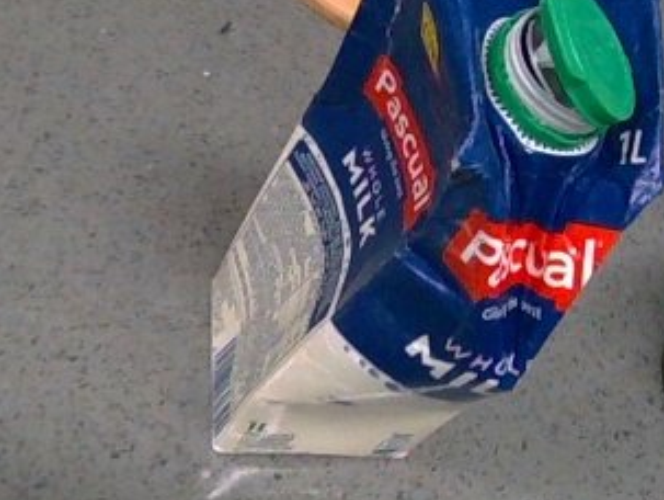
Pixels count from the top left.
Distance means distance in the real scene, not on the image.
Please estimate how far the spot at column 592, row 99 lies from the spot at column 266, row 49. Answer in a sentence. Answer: Measured point to point, the spot at column 592, row 99 and the spot at column 266, row 49 are 28.0 cm apart.
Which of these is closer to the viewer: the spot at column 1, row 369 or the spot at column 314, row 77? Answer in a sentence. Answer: Of the spot at column 1, row 369 and the spot at column 314, row 77, the shallower in depth is the spot at column 1, row 369.
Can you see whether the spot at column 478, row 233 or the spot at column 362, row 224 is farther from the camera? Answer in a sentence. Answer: Looking at the spot at column 478, row 233 and the spot at column 362, row 224, the one further back is the spot at column 362, row 224.
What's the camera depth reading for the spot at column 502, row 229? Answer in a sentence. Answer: Measured from the camera, the spot at column 502, row 229 is 17.8 cm away.
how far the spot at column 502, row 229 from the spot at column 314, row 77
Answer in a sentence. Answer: Going straight from the spot at column 502, row 229 to the spot at column 314, row 77 covers 26.7 cm.
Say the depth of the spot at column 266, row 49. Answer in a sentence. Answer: Along the camera's viewing axis, the spot at column 266, row 49 is 42.9 cm out.
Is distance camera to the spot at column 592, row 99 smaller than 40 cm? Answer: yep
